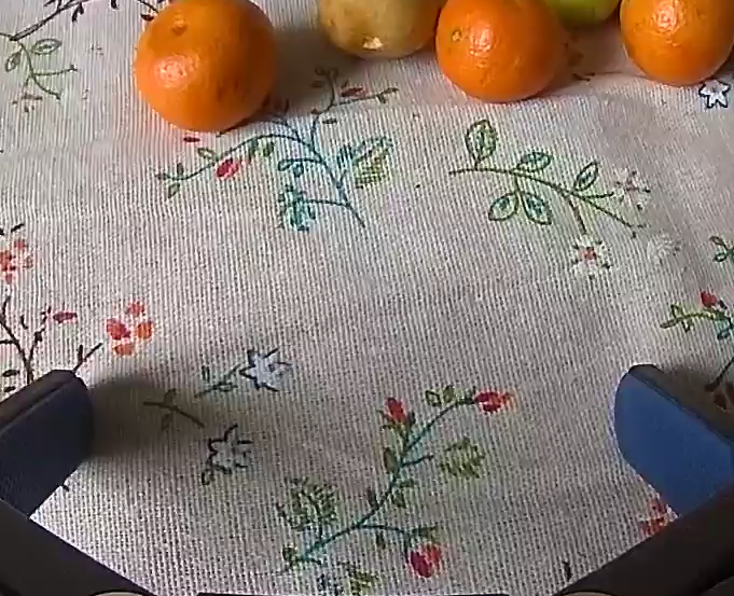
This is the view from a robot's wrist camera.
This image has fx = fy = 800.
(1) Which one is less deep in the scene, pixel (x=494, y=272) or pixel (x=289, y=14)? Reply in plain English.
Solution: Between pixel (x=289, y=14) and pixel (x=494, y=272), the nearer to the camera turns out to be pixel (x=494, y=272).
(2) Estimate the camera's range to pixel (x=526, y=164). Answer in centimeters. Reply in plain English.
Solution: In this image, the depth of pixel (x=526, y=164) is roughly 18 cm.
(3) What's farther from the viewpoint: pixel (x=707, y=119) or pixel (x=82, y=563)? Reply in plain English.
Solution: Measured from the camera, the farther of pixel (x=707, y=119) and pixel (x=82, y=563) is pixel (x=707, y=119).
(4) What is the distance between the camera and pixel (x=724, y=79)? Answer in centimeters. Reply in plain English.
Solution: The camera is separated from pixel (x=724, y=79) by 18 cm.
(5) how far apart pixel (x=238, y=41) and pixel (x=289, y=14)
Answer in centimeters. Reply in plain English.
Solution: The segment joining pixel (x=238, y=41) and pixel (x=289, y=14) has a length of 4 cm.
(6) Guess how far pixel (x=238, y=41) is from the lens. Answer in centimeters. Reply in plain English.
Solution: The depth of pixel (x=238, y=41) is 16 cm.
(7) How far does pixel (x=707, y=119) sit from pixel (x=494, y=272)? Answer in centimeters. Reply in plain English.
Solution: The estimated distance from pixel (x=707, y=119) to pixel (x=494, y=272) is 7 cm.
